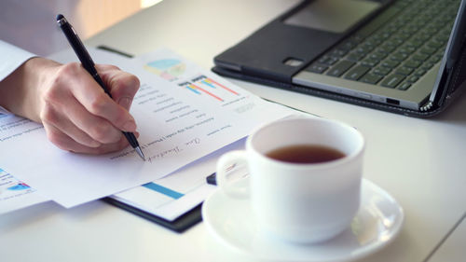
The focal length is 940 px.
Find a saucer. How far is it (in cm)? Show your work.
Pixel: (338, 248)
Edge pixels: (208, 229), (400, 227)
Span in pixels = sqrt((400 - 208)^2 + (229 - 227)^2) = 192 px
True span ≈ 13.7 cm
Depth = focal length * true span / span in pixels = 940 * 13.7 / 192 = 67.1 cm
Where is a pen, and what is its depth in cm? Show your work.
Pixel: (90, 68)
Edge pixels: (59, 14), (144, 159)
Span in pixels = sqrt((144 - 59)^2 + (159 - 14)^2) = 168 px
True span ≈ 14.4 cm
Depth = focal length * true span / span in pixels = 940 * 14.4 / 168 = 80.6 cm
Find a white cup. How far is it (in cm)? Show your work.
Pixel: (299, 183)
Edge pixels: (217, 175), (359, 183)
Span in pixels = sqrt((359 - 217)^2 + (183 - 175)^2) = 142 px
True span ≈ 9.7 cm
Depth = focal length * true span / span in pixels = 940 * 9.7 / 142 = 64.2 cm
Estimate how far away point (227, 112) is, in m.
0.86
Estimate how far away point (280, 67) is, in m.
0.93
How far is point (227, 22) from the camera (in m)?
1.10
